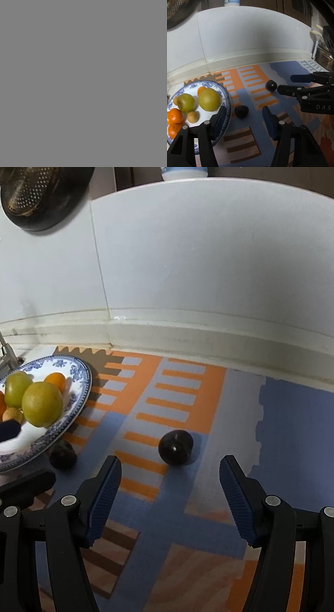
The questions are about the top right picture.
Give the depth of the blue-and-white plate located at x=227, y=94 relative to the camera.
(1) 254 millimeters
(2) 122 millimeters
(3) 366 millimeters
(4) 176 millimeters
(4)
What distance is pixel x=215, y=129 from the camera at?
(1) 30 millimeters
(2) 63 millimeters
(2)
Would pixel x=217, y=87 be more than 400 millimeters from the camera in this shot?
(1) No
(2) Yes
(1)
